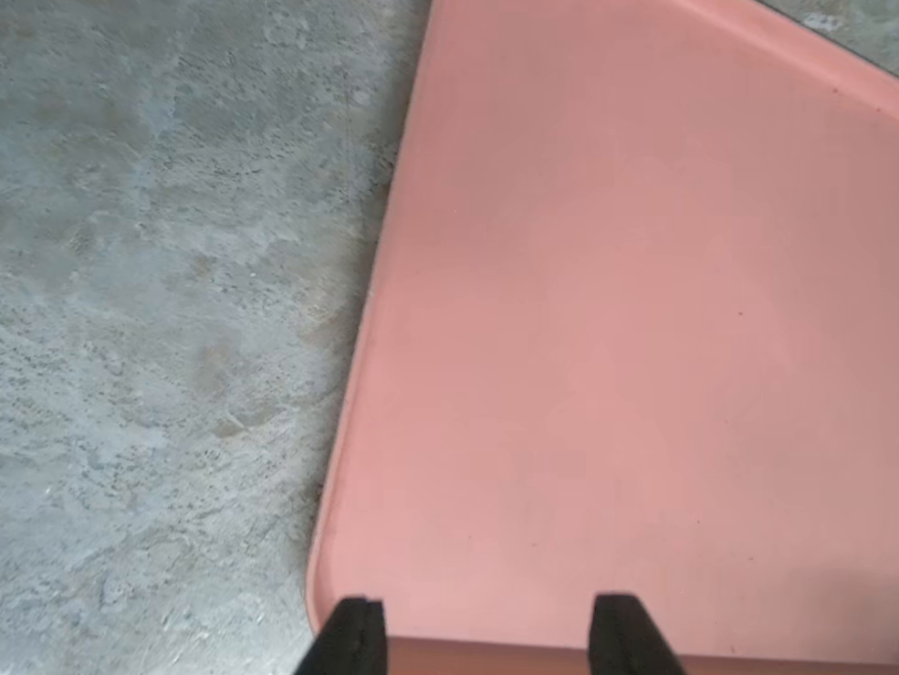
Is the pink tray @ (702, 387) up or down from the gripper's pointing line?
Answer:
down
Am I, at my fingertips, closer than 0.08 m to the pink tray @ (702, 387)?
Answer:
no
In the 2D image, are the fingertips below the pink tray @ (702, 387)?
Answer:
yes
